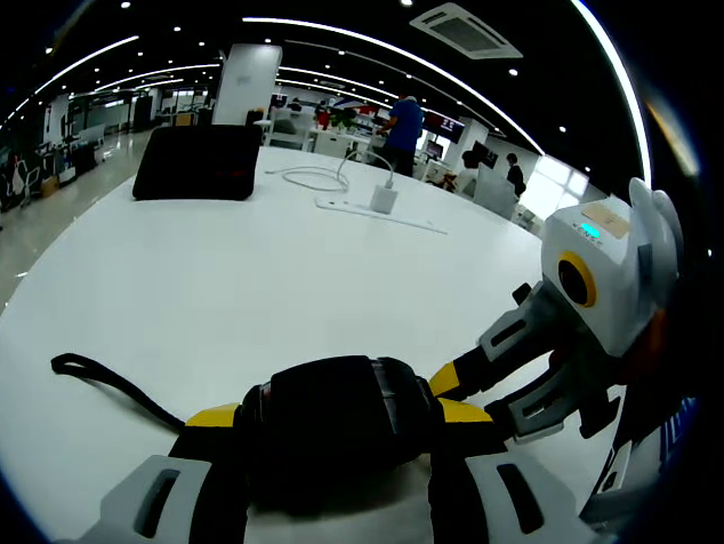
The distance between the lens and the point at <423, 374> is 0.19 meters.
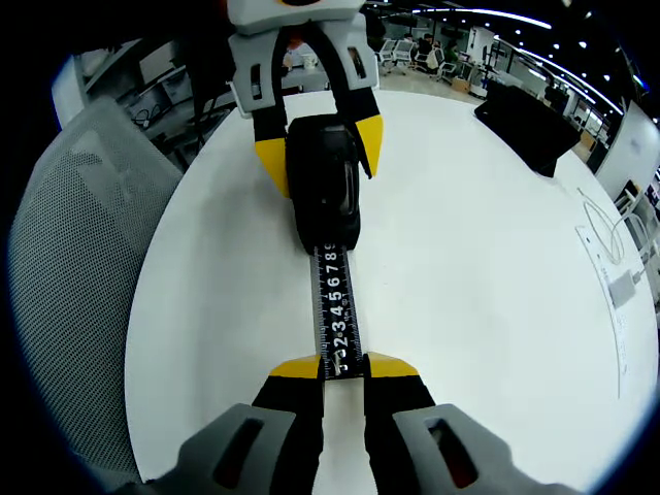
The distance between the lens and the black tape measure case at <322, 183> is 0.13 meters.
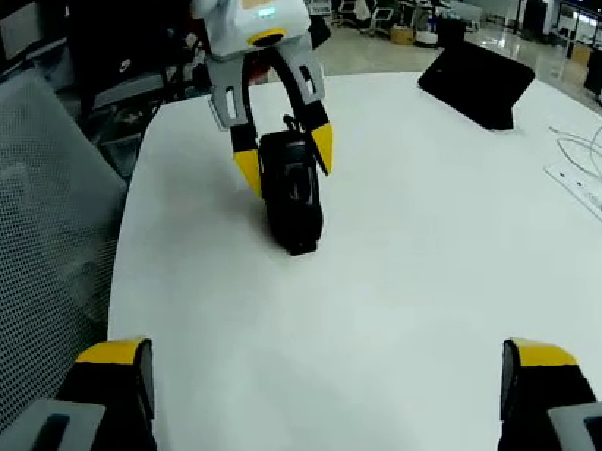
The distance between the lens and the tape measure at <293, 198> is 0.25 meters.
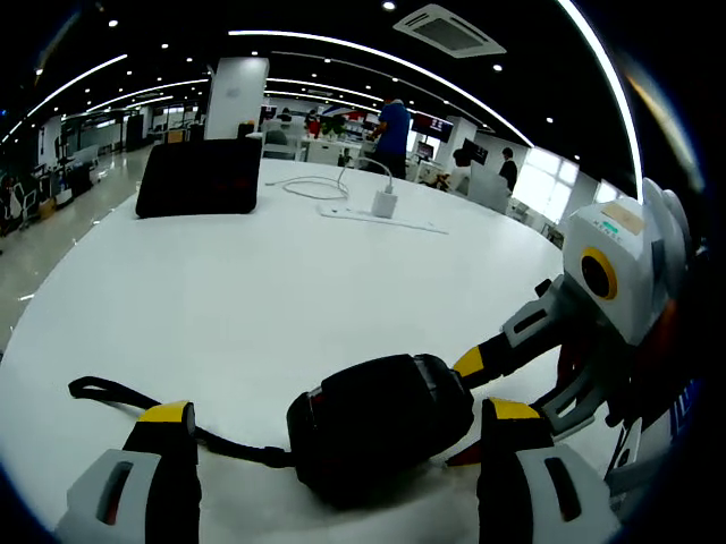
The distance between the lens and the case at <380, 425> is 0.07 meters.
